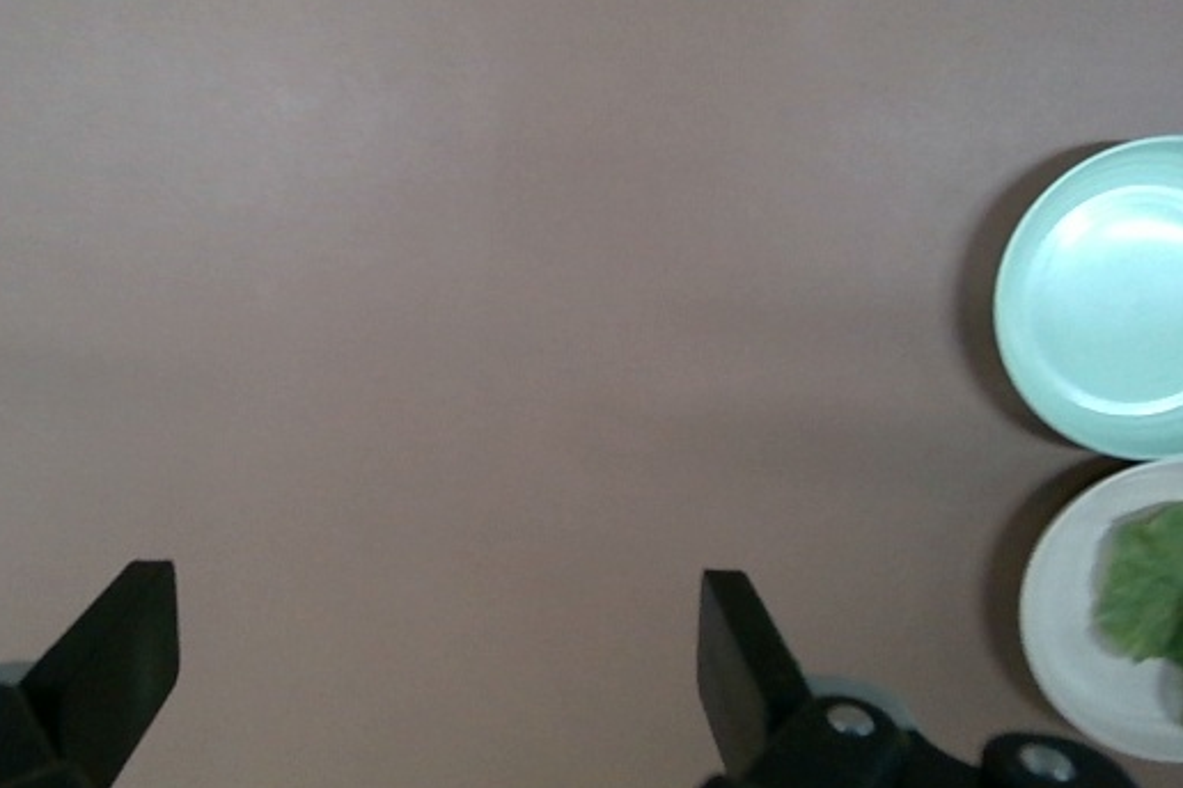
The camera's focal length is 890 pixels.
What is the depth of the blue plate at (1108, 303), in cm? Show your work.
Actual size: about 18.7 cm
Edges: (1108, 150), (1108, 452)
Size in the image = 452 - 150 = 302 px
Distance = focal length * actual size / size in the image = 890 * 18.7 / 302 = 55.1 cm
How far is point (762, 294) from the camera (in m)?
0.573
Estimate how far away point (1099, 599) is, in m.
0.570
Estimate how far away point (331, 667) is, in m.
0.617
